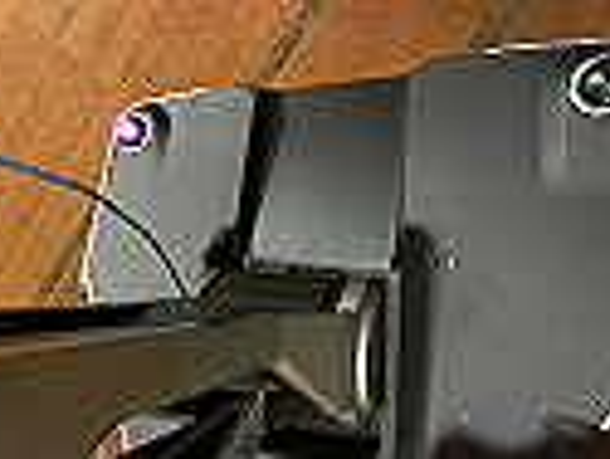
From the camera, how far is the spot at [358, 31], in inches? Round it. approximately 30 inches
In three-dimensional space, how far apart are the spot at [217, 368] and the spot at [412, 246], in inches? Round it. approximately 10 inches
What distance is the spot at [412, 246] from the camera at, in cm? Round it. approximately 41 centimetres
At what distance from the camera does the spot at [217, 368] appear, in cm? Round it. approximately 22 centimetres
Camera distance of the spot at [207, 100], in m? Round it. approximately 0.56 metres
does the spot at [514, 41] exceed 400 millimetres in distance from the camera yes
